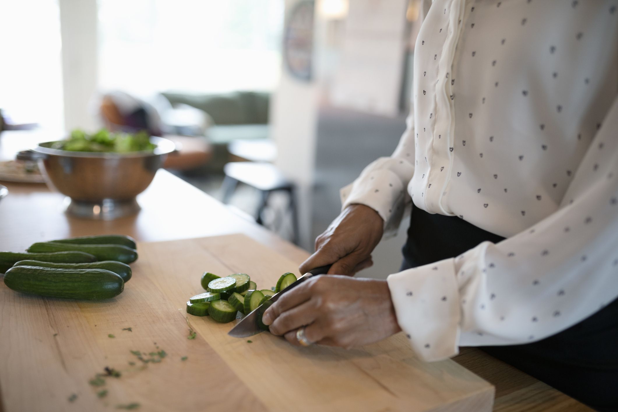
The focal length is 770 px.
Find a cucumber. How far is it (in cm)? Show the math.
Pixel: (65, 282)
Opposite edges: (4, 278), (123, 286)
Size in the image = sqrt((123 - 4)^2 + (286 - 278)^2) = 119 px
Real size ≈ 16.1 cm
Depth = focal length * real size / size in the image = 770 * 16.1 / 119 = 104.2 cm
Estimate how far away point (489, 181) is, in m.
0.990
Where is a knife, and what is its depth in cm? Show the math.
Pixel: (252, 317)
Opposite edges: (230, 335), (330, 265)
Size in the image = sqrt((330 - 230)^2 + (335 - 265)^2) = 122 px
Real size ≈ 15.7 cm
Depth = focal length * real size / size in the image = 770 * 15.7 / 122 = 99.1 cm
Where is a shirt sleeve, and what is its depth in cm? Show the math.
Pixel: (386, 182)
Opposite edges: (374, 209), (412, 110)
Size in the image = sqrt((412 - 374)^2 + (209 - 110)^2) = 106 px
Real size ≈ 16.6 cm
Depth = focal length * real size / size in the image = 770 * 16.6 / 106 = 120.6 cm
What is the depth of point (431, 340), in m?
0.909
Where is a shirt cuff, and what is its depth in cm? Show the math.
Pixel: (429, 308)
Opposite edges: (420, 266), (438, 360)
Size in the image = sqrt((438 - 420)^2 + (360 - 266)^2) = 96 px
Real size ≈ 11.2 cm
Depth = focal length * real size / size in the image = 770 * 11.2 / 96 = 89.8 cm
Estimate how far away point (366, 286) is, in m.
0.923
